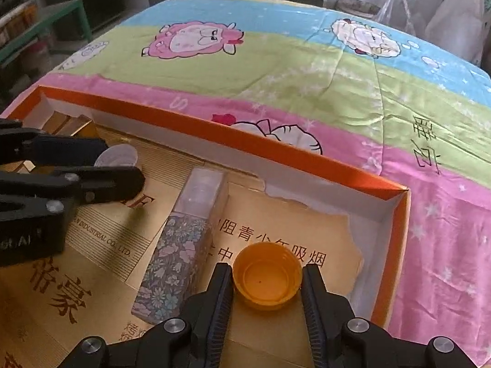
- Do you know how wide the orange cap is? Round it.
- about 3 cm
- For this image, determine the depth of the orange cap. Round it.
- about 12 cm
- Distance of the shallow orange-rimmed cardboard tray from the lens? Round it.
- about 13 cm
